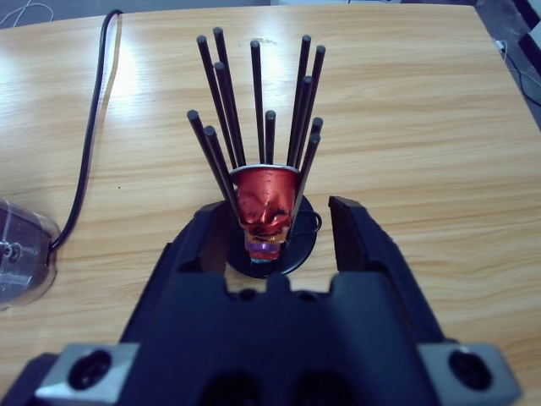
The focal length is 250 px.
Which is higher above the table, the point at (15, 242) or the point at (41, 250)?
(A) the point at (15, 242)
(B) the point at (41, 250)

A

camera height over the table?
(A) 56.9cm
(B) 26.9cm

B

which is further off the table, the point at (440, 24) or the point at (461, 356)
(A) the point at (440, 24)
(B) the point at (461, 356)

B

